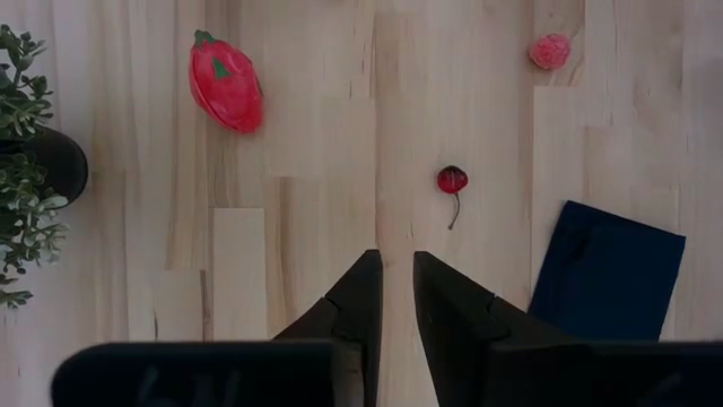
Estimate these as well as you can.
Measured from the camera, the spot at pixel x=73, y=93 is 29.1cm away.
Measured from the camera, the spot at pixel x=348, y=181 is 31.0cm away.
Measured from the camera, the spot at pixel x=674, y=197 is 33.2cm away.
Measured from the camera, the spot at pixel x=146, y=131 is 29.6cm away.
